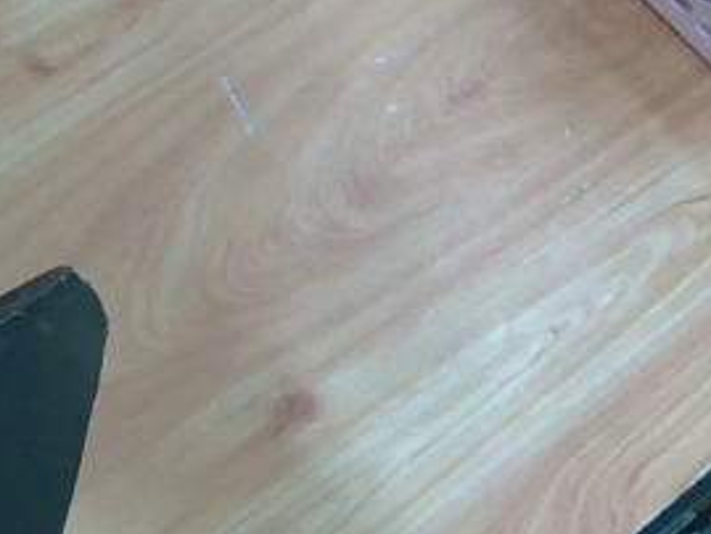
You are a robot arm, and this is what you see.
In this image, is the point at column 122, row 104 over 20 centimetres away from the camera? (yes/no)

yes

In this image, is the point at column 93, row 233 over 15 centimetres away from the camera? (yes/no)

yes

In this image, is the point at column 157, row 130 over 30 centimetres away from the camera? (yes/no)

yes

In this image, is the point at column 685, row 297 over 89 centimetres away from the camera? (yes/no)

no

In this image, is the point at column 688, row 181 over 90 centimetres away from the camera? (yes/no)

no

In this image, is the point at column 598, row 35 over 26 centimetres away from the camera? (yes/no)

yes

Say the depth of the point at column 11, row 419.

approx. 12.4 centimetres

